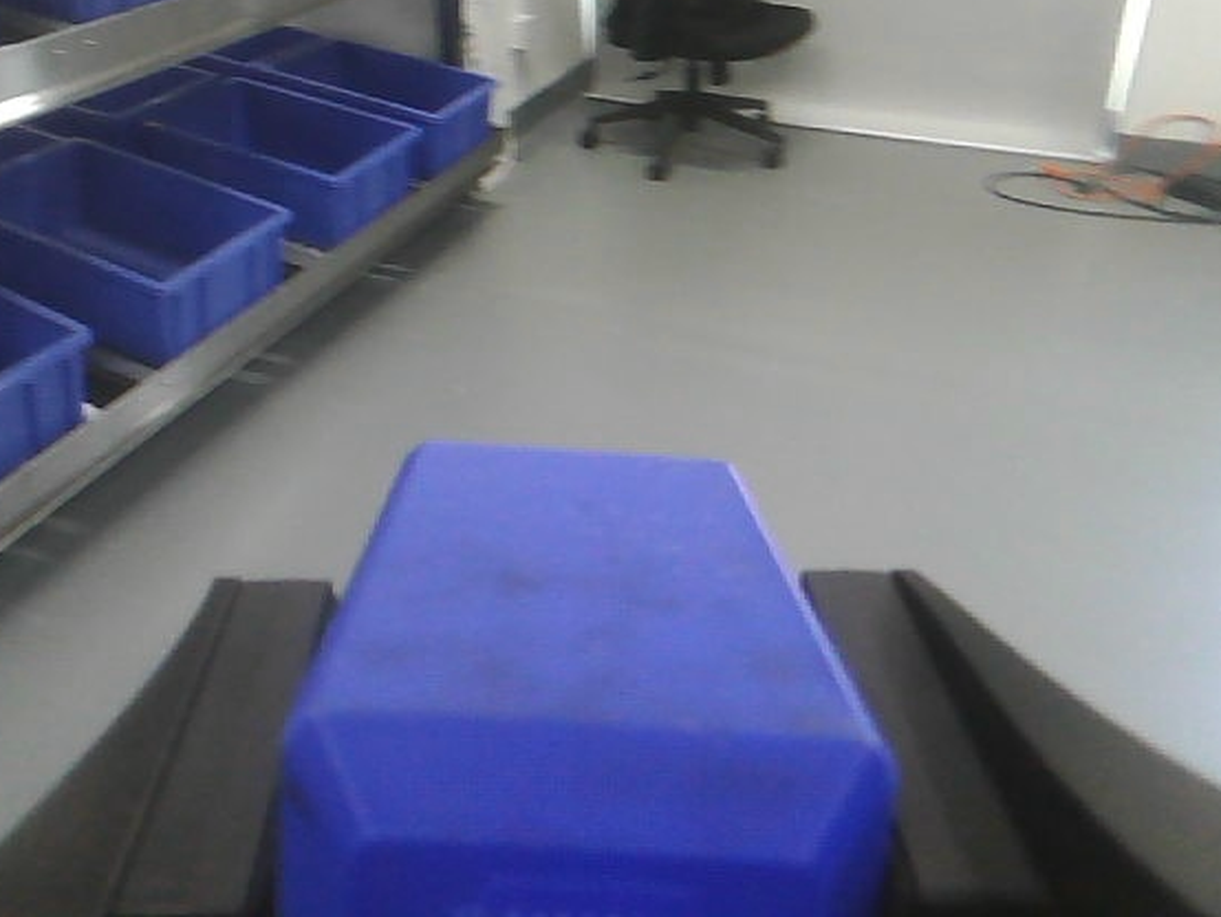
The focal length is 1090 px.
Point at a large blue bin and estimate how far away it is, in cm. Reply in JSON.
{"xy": [578, 702], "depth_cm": 8.1}
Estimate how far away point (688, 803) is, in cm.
7.4
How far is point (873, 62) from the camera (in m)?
3.374
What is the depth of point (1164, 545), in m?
1.671
